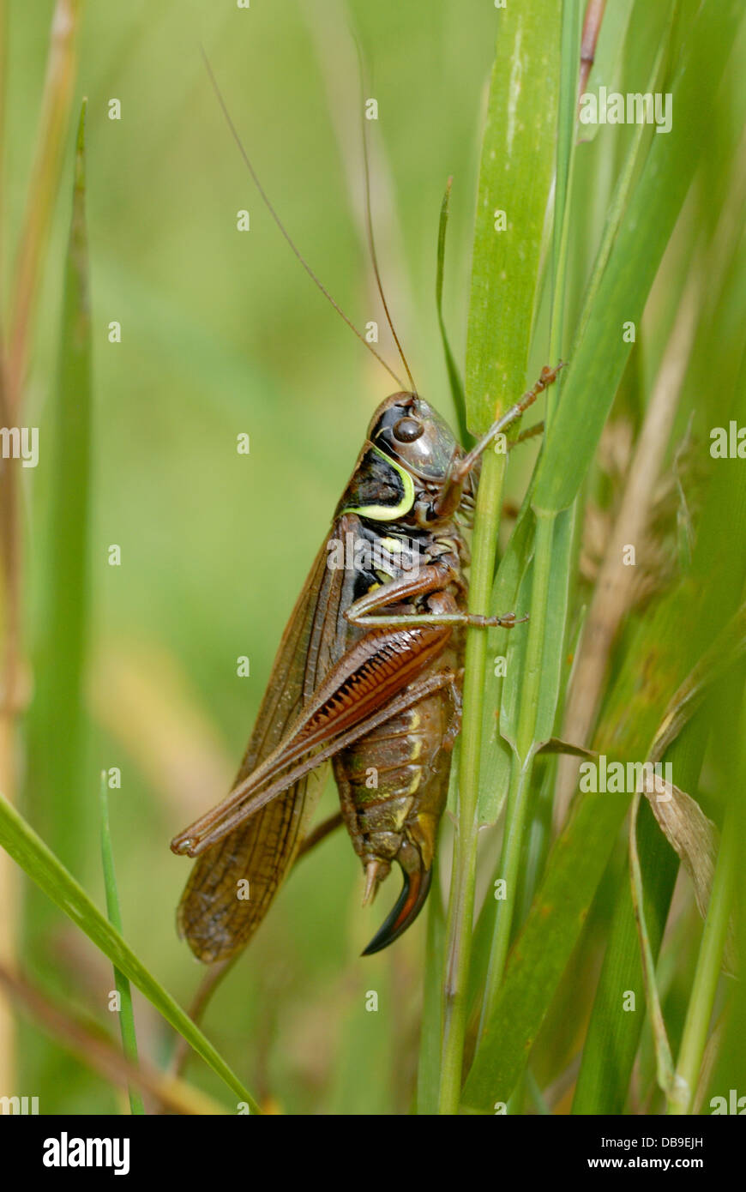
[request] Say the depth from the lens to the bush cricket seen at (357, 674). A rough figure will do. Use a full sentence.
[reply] Measured from the camera, the bush cricket seen at (357, 674) is 0.04 m away.
